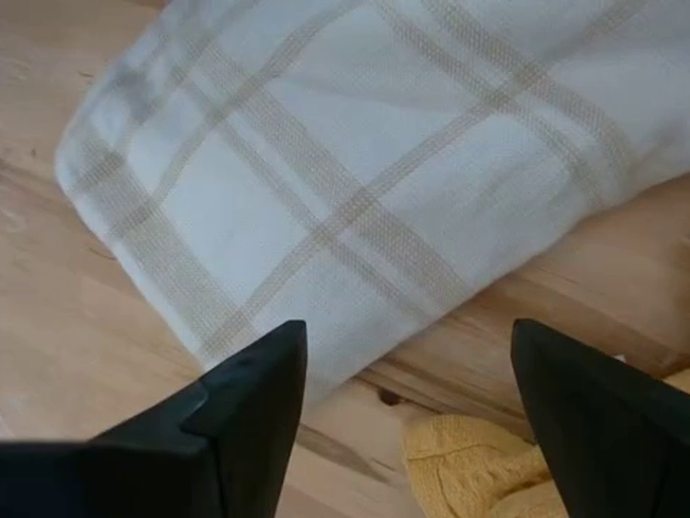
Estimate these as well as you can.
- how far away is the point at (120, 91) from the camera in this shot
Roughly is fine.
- ~182 mm.
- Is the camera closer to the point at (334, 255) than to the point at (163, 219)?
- Yes.
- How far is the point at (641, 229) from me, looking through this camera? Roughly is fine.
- ~155 mm.
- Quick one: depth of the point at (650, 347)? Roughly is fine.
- ~152 mm.
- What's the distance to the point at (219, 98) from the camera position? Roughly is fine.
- ~163 mm.
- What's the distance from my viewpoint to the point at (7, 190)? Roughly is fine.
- ~254 mm.
